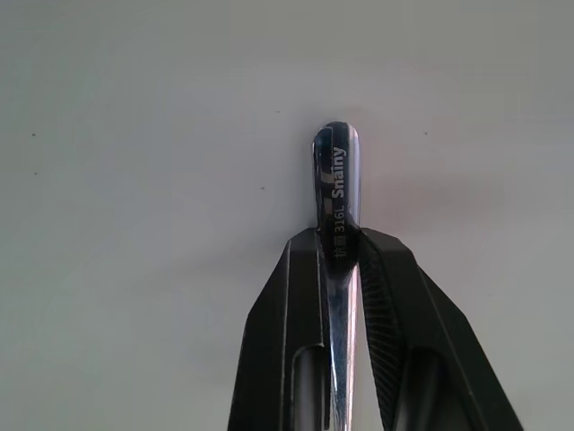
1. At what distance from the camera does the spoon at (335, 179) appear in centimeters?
About 9.2 cm from the camera.
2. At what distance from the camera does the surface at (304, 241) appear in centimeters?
About 8.5 cm from the camera.
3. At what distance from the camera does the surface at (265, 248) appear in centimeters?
About 10.6 cm from the camera.
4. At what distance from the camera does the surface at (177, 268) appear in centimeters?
About 10.4 cm from the camera.
